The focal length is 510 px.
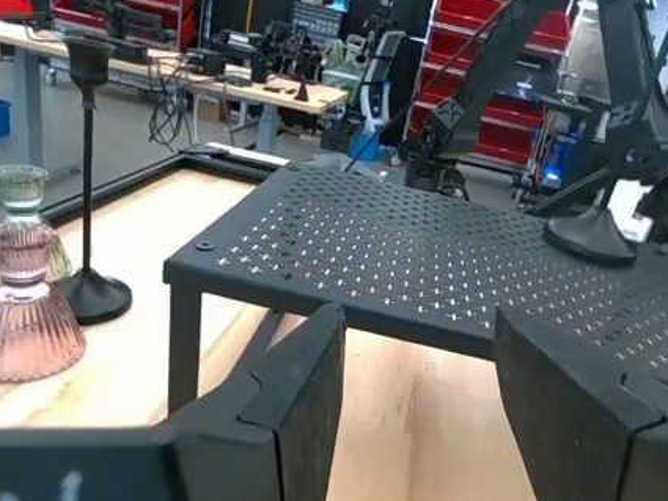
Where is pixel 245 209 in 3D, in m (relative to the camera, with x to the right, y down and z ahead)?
(-0.053, -0.025, 0.315)

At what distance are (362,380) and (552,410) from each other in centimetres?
33.4

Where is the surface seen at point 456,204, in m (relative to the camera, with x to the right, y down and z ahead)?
(0.099, -0.037, 0.402)

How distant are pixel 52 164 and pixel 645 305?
10.560ft

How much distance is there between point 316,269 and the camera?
25.9 cm

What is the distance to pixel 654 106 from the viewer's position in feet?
1.62

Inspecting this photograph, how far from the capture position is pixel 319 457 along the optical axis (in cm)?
8.1

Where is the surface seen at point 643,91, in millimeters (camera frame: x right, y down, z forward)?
(318, -163, 492)

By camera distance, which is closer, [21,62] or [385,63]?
[21,62]

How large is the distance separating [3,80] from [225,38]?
5.889 ft

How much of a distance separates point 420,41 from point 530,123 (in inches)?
47.23

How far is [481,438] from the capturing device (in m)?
0.36

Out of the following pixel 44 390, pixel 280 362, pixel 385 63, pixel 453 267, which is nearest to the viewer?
pixel 280 362

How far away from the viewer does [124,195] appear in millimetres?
659

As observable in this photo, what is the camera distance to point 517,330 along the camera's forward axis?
3.51 inches

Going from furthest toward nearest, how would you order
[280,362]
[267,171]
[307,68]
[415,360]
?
[307,68], [267,171], [415,360], [280,362]

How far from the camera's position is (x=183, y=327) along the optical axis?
0.26 meters

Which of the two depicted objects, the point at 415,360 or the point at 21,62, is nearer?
the point at 415,360

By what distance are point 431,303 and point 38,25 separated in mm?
2690

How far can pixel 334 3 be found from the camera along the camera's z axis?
435.3 cm

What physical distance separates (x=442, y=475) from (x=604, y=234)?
204 millimetres

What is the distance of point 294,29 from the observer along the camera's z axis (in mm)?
2286

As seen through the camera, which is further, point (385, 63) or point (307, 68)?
point (385, 63)
